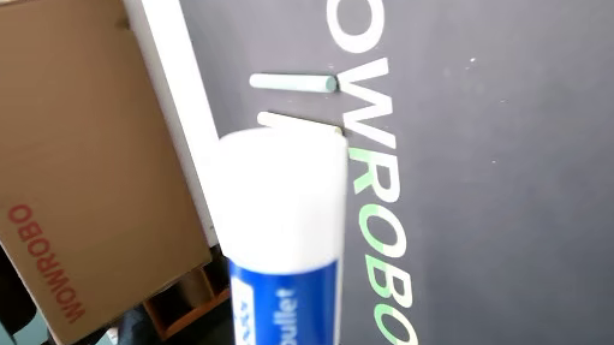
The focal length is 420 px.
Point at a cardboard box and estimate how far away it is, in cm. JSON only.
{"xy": [40, 102], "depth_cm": 44.9}
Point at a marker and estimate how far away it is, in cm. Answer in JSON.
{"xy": [297, 82], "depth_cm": 26.4}
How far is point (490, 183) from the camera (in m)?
0.198
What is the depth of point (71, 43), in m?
0.459
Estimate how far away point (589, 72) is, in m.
0.151
